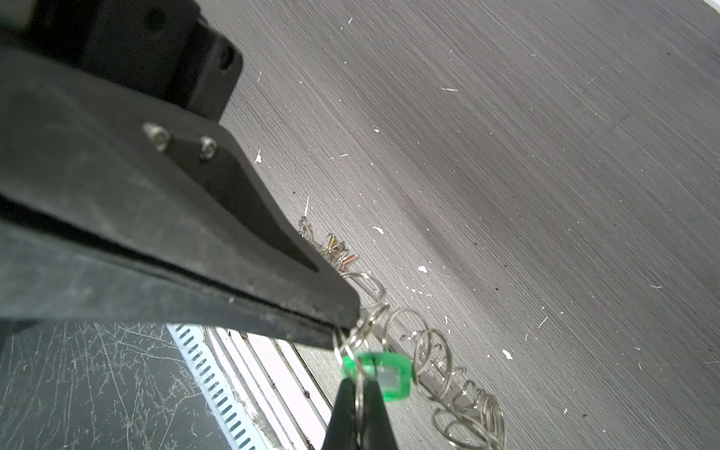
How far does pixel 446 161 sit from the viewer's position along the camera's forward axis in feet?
1.324

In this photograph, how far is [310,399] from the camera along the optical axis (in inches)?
14.75

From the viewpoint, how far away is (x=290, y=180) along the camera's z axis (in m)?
0.425

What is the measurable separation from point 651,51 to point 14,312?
0.619 metres

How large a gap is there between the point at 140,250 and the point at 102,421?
509mm

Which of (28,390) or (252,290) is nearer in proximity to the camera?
(252,290)

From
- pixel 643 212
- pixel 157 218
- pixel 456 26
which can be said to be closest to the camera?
pixel 157 218

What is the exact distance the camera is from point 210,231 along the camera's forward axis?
0.211 ft

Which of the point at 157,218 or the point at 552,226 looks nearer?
the point at 157,218

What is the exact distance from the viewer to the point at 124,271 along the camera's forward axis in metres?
0.065

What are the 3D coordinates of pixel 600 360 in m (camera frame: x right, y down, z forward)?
(0.282, 0.148, 0.344)

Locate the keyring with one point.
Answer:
[441,379]

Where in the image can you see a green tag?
(389, 377)

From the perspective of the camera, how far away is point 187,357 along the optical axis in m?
0.397

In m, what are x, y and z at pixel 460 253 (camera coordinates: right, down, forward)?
(0.130, 0.035, 0.382)

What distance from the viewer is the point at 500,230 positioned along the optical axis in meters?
0.381

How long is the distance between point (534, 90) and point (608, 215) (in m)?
0.181

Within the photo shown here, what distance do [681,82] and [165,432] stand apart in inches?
31.41

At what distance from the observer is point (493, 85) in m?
0.413
